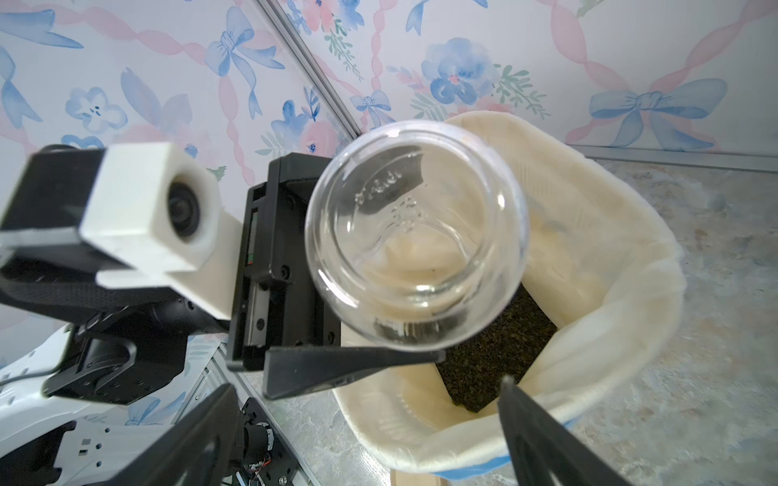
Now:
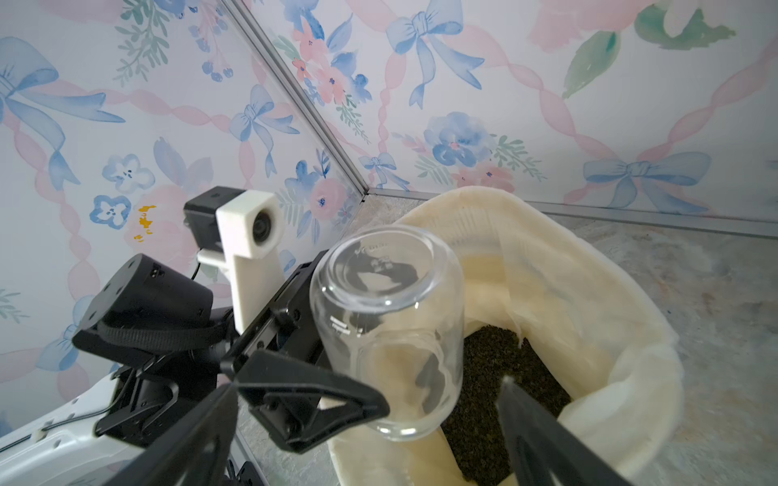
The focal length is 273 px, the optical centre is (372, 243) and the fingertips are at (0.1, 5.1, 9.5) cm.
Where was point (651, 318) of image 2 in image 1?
[659, 234]
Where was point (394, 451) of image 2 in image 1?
[390, 378]
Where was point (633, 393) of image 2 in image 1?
[628, 310]
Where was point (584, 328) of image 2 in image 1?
[580, 257]
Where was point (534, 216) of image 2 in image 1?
[542, 139]
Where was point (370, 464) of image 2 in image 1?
[367, 388]
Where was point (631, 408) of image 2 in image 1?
[623, 325]
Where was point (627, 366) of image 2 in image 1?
[623, 287]
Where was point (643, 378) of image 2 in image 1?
[640, 294]
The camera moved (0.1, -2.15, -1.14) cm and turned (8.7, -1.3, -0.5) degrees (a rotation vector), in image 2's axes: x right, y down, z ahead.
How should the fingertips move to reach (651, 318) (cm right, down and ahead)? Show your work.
In image 1: (659, 234)
Lens distortion: small, but non-square pixels can throw off triangulation
Estimated depth ≈ 16.3 cm
Right of the camera ≈ 16.8 cm
Down from the camera ≈ 4.2 cm
Offset = (right, down, depth) − fingertips = (16.8, 4.2, 16.3) − (0.1, 5.1, 9.5) = (16.7, -0.9, 6.8) cm
If I closed now, would that point be between the fingertips? no
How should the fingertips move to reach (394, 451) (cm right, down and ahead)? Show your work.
In image 1: (390, 378)
Lens distortion: small, but non-square pixels can throw off triangulation
Estimated depth ≈ 27.1 cm
Right of the camera ≈ 2.3 cm
Down from the camera ≈ 19.4 cm
Offset = (right, down, depth) − fingertips = (2.3, 19.4, 27.1) − (0.1, 5.1, 9.5) = (2.2, 14.3, 17.6) cm
If I closed now, would that point be between the fingertips? no
